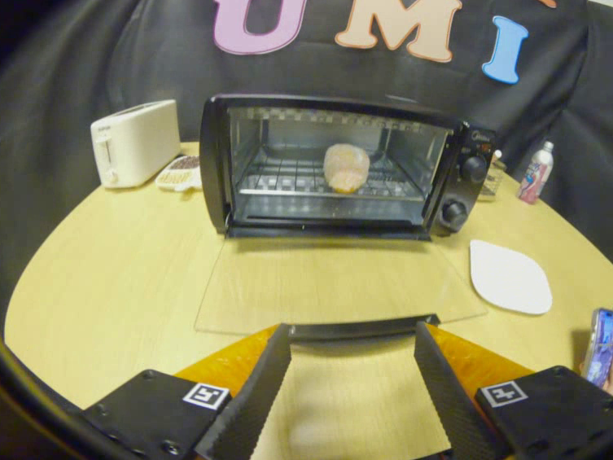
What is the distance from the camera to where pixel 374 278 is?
0.300 meters

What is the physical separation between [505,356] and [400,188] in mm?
298

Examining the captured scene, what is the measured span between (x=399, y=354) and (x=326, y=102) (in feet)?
0.943

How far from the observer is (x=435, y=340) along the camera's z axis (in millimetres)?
113

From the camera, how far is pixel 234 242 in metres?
0.338

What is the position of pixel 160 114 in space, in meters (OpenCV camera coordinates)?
(-0.319, -0.265, 0.446)

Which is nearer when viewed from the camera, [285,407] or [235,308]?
[285,407]

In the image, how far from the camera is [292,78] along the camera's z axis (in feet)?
2.054

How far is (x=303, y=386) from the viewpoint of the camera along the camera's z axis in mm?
183

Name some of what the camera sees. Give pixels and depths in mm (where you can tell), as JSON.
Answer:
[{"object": "glass door", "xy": [329, 283]}, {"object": "toaster oven", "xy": [331, 216], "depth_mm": 338}]

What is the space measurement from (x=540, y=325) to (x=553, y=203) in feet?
3.169

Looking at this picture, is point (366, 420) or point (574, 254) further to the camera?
point (574, 254)

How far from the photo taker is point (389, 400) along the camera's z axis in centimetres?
16.9

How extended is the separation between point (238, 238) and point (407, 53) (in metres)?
0.710

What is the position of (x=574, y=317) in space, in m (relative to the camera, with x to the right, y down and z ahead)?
(0.386, 0.159, 0.221)

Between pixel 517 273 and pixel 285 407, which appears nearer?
pixel 285 407

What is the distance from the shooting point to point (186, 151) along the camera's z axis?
0.623 metres

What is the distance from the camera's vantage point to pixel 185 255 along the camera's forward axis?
307 millimetres
